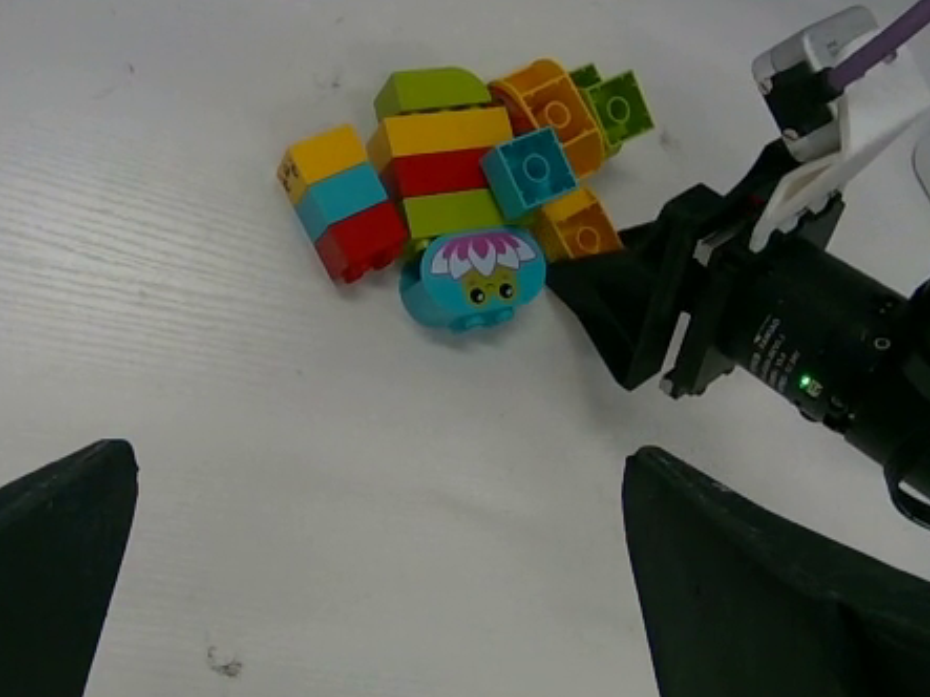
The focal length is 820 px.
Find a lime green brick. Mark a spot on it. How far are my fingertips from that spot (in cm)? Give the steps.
Where the fingertips would meet: at (372, 461), depth ≈ 14.9 cm
Lime green brick: at (423, 91), depth ≈ 37.5 cm
Forward = object depth − fingertip depth = 37.5 − 14.9 = 22.6 cm
Right of the fingertips ≈ 1.5 cm
Down from the fingertips ≈ -14.4 cm
Straight-line distance = √(forward² + right² + down²) = √(22.6² + 1.5² + (-14.4)²) = 26.8 cm
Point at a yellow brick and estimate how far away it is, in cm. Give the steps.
Position in the image: (330, 154)
Edge pixels: (282, 182), (357, 136)
Size in the image = √((357 − 282)² + (182 − 136)²) = 88 px
Physical size ≈ 4.0 cm
Distance from the camera = focal length × physical size / size in the image = 820 × 4.0 / 88 = 37.3 cm
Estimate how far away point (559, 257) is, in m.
0.39
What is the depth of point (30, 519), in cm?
10.9
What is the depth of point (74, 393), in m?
0.34
